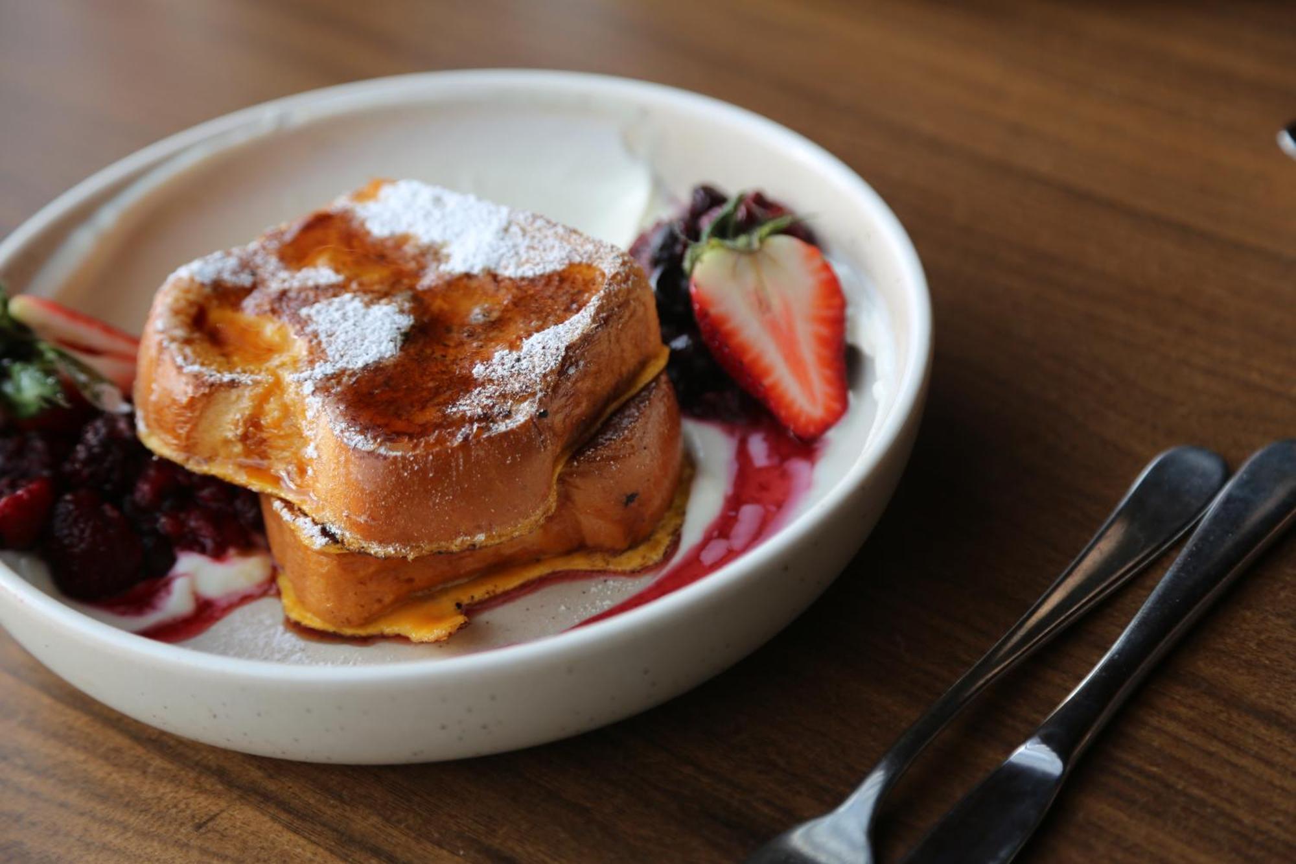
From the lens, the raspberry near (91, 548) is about 13.4 in away.
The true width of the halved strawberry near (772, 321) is 1.1 in.
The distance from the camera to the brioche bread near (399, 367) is 13.3 in.
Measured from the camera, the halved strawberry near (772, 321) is 14.5 in away.
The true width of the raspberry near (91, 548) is 0.8 in.
